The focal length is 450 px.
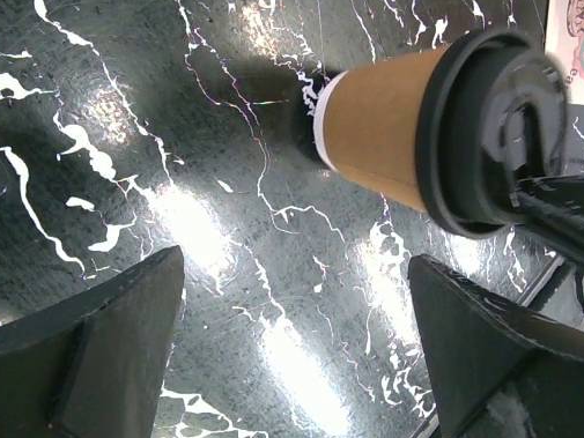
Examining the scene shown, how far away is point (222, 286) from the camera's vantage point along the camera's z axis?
0.814ft

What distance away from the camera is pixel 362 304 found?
31.6 centimetres

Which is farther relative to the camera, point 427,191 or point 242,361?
point 242,361

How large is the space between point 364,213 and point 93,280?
0.548 ft

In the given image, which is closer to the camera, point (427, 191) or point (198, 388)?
point (427, 191)

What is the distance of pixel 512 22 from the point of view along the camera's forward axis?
0.339m

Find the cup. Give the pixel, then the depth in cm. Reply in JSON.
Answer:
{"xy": [378, 136], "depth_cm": 19.3}

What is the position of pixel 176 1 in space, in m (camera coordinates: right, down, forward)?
(-0.052, -0.098, 0.199)

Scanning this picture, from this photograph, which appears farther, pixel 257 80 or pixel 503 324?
pixel 257 80

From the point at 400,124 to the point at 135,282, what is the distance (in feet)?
0.394

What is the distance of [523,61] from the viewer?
16.3 cm

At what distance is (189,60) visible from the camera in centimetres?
20.9

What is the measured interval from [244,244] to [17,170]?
0.113 m

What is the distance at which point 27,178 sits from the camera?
18.4 cm

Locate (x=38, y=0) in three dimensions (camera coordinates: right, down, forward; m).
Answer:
(-0.098, -0.084, 0.172)

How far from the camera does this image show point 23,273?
0.192 metres

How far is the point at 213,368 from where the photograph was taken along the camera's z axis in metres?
0.257

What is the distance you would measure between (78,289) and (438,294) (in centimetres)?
16.1
